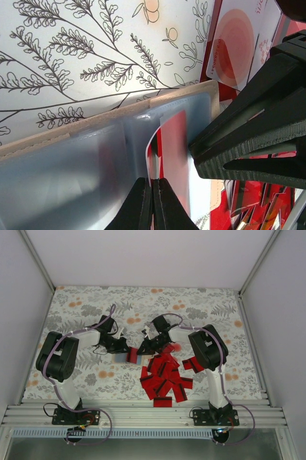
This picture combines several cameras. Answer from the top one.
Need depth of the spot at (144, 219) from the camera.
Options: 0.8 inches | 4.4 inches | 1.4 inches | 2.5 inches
2.5 inches
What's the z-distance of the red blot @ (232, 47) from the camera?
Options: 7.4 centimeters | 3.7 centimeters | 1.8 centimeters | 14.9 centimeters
14.9 centimeters
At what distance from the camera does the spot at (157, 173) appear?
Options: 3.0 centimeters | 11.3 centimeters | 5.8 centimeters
11.3 centimeters
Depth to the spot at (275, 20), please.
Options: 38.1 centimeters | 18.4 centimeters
18.4 centimeters
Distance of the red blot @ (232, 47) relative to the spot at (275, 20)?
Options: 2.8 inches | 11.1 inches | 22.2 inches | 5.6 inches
2.8 inches
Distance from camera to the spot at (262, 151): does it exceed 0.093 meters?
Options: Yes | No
Yes
